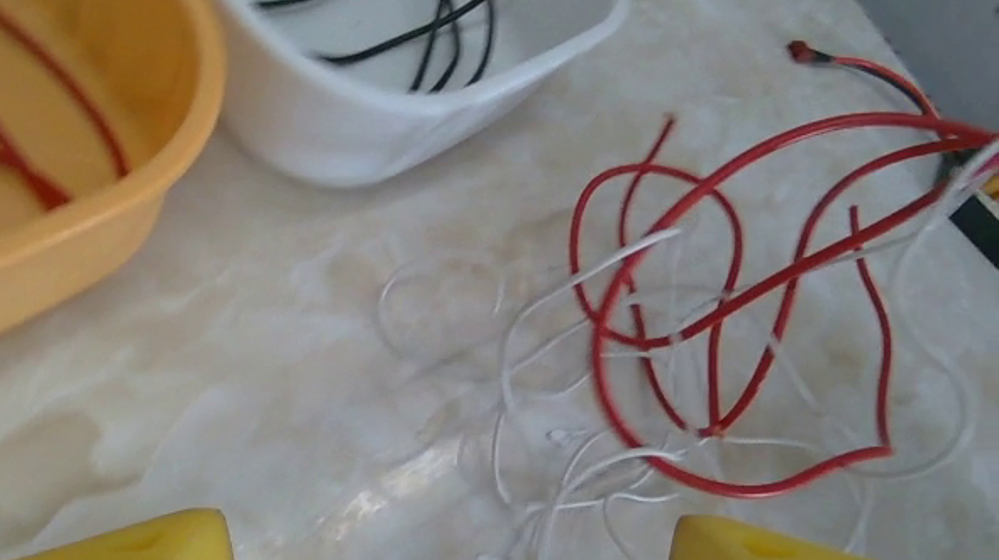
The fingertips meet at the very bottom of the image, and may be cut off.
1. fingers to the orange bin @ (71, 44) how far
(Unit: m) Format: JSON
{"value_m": 0.20}
